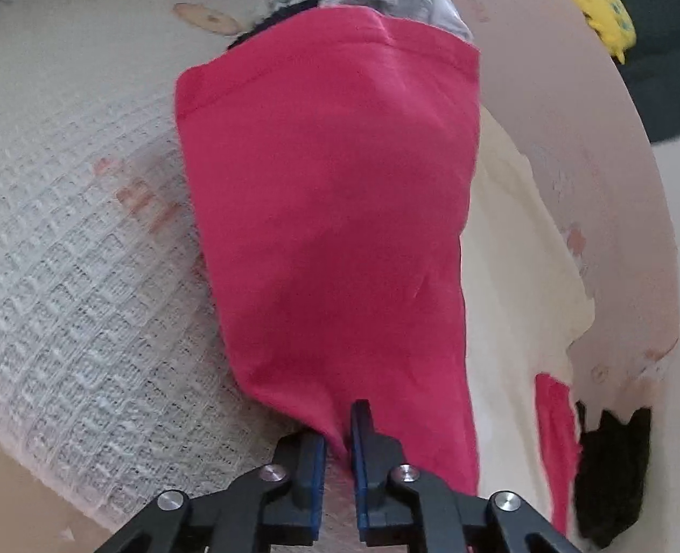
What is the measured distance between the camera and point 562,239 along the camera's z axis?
20.44 inches

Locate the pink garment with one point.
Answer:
(336, 211)

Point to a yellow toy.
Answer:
(602, 11)

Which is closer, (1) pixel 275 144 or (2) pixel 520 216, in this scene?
(1) pixel 275 144

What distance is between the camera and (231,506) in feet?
0.187

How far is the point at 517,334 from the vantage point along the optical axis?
0.348 m

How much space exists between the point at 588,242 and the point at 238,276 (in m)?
0.674

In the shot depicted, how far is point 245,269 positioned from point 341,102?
61 millimetres

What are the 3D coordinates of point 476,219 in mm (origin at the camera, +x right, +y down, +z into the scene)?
(168, -73, 383)

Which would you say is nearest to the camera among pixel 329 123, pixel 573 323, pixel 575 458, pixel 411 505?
pixel 411 505

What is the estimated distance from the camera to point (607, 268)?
1.772ft

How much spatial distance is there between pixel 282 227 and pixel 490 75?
0.489 metres

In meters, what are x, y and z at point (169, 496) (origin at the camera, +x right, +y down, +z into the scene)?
(-0.041, 0.050, 0.058)

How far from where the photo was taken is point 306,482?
7.1 centimetres

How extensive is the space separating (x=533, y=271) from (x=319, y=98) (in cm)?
49.3

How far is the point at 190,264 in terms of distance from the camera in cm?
11.1

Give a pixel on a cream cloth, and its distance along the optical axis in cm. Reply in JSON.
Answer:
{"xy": [519, 276], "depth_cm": 42.5}

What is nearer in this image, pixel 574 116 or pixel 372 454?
pixel 372 454

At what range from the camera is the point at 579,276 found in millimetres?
545

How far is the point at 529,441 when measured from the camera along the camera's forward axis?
27.7 centimetres

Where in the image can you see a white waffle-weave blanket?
(46, 287)
